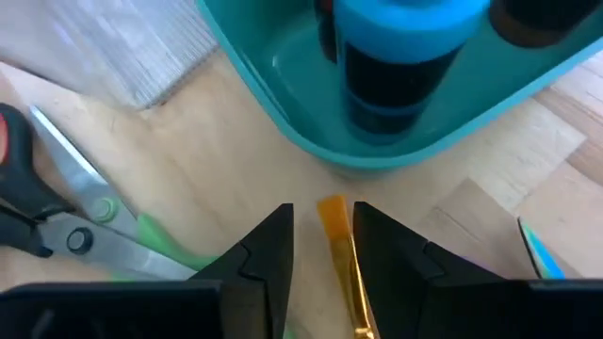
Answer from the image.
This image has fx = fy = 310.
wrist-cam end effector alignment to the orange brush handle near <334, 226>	0.4 cm to the right, 1.1 cm down
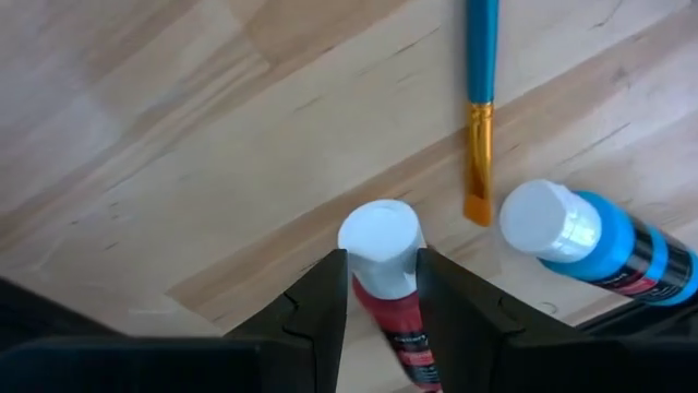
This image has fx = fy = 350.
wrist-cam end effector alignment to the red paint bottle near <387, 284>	0.1 cm to the right, 0.6 cm down
